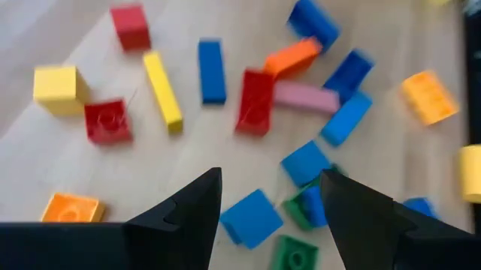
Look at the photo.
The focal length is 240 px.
how wide is the blue cube near (338, 128), more than 4 cm?
a) No
b) Yes
a)
For the blue cube near (338, 128) and the blue block near (251, 220), whose distance to the camera is larger?
a) the blue block
b) the blue cube
b)
The small red block near (106, 115) — depth?
a) 39 cm
b) 74 cm
c) 21 cm
d) 139 cm
c)
